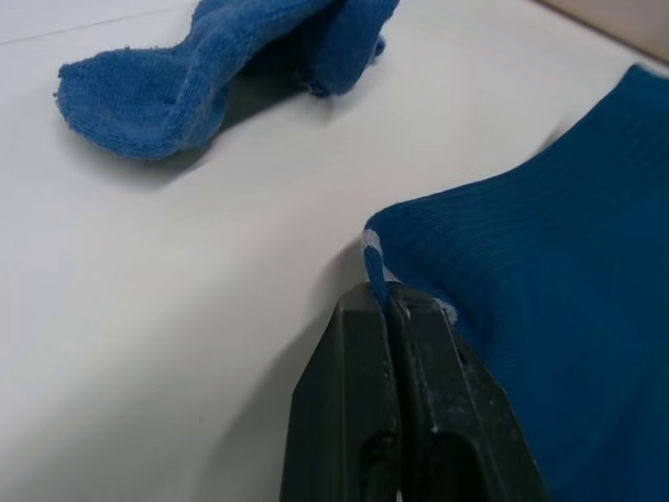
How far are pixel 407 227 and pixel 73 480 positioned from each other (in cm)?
9.6

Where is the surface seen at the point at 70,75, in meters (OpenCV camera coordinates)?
(-0.084, -0.056, 0.138)

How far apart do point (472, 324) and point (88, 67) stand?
14.5 centimetres

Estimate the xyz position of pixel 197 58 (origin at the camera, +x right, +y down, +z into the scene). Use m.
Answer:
(-0.038, -0.054, 0.121)

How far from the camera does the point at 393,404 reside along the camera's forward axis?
5.8 cm

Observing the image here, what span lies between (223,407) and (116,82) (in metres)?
0.115

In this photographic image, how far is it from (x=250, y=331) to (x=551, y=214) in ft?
0.339

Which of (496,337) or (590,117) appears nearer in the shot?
(496,337)

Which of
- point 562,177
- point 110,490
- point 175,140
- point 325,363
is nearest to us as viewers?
point 325,363

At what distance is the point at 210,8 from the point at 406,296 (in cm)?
18.2

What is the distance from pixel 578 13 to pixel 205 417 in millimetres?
382

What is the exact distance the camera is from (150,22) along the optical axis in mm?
196

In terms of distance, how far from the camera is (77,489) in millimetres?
85

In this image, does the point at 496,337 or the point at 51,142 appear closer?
the point at 496,337

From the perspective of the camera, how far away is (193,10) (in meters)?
0.210

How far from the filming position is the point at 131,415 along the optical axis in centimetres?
9.5

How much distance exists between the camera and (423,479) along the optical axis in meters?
0.058

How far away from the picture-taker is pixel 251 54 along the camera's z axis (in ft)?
0.448

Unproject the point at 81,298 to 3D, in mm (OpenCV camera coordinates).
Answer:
(-64, 12, 109)

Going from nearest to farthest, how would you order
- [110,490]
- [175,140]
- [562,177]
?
1. [110,490]
2. [175,140]
3. [562,177]

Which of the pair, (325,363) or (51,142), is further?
(51,142)

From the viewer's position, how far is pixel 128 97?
14.7cm

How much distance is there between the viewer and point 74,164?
0.135 meters
